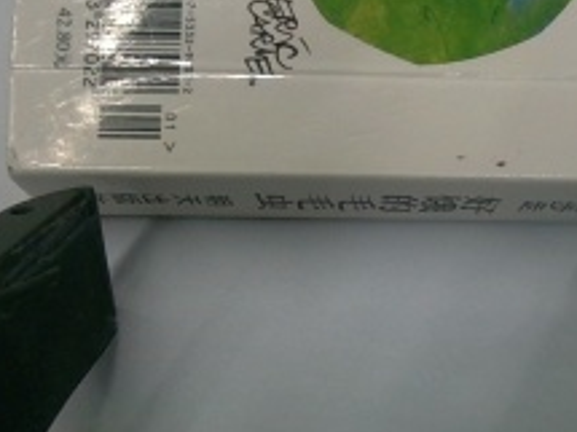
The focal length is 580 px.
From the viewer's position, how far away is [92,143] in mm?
83

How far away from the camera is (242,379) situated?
0.094 m

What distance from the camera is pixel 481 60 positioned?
3.11 inches

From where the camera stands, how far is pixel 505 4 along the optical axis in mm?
80

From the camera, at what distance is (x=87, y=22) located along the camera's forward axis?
86 mm

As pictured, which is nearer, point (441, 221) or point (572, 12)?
point (572, 12)

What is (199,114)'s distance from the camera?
82 millimetres

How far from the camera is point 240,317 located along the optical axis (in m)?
0.098

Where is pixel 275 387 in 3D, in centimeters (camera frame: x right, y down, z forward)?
(-0.2, 2.7, 9.3)

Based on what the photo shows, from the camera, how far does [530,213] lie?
9.5 cm

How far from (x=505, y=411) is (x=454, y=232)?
0.101ft

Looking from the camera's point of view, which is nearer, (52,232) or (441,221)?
(52,232)

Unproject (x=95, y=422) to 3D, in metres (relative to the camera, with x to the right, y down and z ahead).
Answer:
(-0.030, 0.032, 0.094)

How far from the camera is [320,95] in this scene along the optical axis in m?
0.081

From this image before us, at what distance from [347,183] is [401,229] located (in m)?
0.024

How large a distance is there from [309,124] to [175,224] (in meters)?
0.037

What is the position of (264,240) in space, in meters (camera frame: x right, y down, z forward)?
(-0.004, 0.004, 0.103)

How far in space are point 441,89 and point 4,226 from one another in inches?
2.32

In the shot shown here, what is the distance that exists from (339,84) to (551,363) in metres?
0.056
